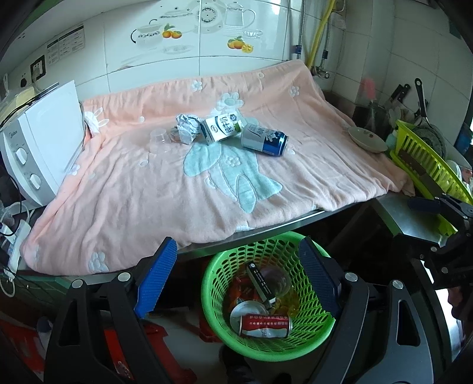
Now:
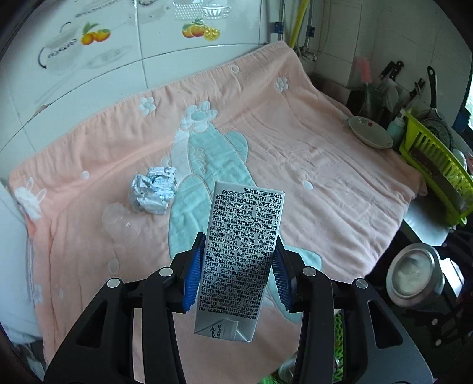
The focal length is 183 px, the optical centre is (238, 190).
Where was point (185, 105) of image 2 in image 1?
[221, 91]
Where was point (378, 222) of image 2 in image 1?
[344, 186]
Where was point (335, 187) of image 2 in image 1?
[313, 157]
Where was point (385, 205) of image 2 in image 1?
[356, 179]
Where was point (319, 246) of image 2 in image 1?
[284, 180]
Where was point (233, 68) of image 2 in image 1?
[260, 75]
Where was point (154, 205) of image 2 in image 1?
[185, 132]
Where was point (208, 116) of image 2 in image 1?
[236, 104]
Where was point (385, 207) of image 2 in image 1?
[356, 181]
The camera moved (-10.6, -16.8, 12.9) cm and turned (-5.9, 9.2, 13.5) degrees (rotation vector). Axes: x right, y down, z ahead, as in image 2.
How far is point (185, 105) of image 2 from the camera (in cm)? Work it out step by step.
Match in image 1: (221, 91)
Lens distortion: too large to triangulate
Depth: about 37.7 cm
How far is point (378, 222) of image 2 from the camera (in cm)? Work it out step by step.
Match in image 1: (344, 186)
Lens distortion: too large to triangulate
Depth: about 28.3 cm
